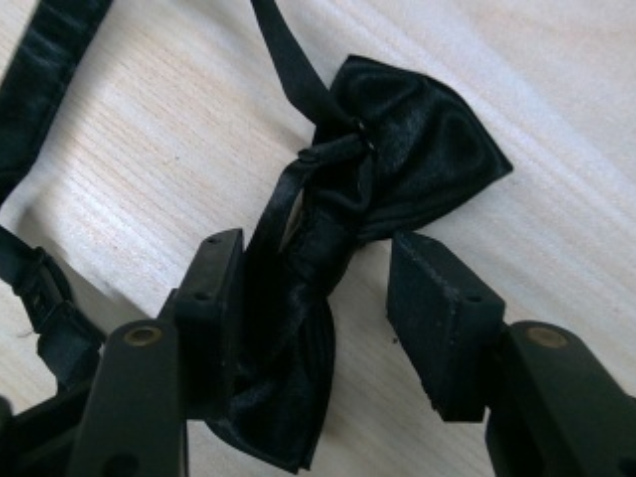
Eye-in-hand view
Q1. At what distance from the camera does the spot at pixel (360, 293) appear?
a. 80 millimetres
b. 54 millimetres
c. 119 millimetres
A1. c

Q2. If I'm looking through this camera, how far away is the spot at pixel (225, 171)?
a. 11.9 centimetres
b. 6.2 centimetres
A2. a

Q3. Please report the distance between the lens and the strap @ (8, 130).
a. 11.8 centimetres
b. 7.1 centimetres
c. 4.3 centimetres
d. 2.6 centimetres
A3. a

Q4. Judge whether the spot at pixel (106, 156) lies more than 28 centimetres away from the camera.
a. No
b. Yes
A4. a

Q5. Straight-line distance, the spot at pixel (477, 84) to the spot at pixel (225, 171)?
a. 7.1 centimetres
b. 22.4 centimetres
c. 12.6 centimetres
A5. a

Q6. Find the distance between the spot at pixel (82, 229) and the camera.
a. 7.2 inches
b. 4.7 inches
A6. b

